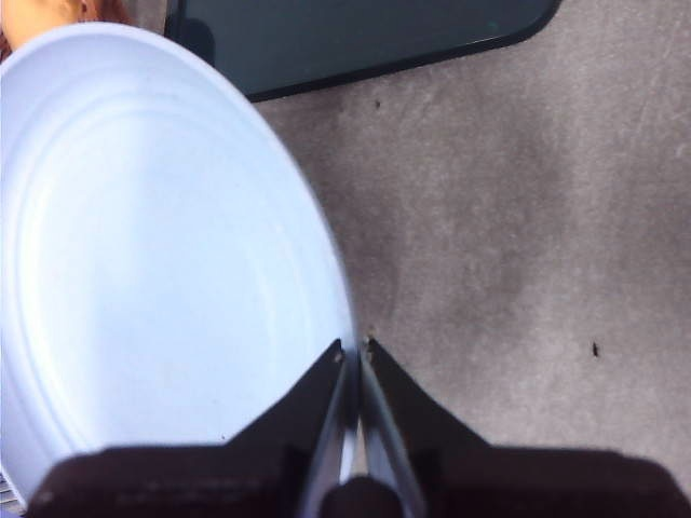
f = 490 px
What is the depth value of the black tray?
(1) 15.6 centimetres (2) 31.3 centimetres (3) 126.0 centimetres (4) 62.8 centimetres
2
